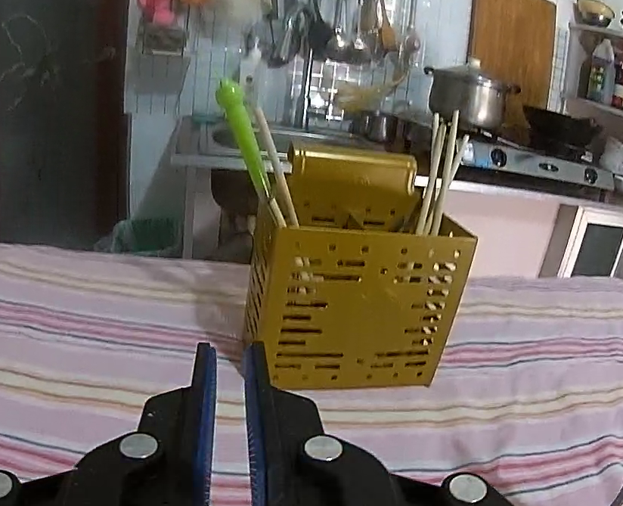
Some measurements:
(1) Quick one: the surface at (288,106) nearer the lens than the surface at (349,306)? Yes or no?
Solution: No.
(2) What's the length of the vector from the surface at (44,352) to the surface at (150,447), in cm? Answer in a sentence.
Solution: The vector from the surface at (44,352) to the surface at (150,447) has a length of 29.8 centimeters.
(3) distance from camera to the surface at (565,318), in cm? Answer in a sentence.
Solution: The z-distance from the camera to the surface at (565,318) is 49.9 centimeters.
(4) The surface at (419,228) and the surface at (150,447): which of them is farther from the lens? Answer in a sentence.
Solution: Checking the surface at (419,228) against the surface at (150,447), the farther from the camera turns out to be the surface at (419,228).
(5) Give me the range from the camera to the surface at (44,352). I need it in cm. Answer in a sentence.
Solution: In this image, the depth of the surface at (44,352) is roughly 30.9 centimeters.
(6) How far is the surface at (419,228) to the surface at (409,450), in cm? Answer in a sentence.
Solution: The distance separating the surface at (419,228) and the surface at (409,450) is roughly 17.4 centimeters.
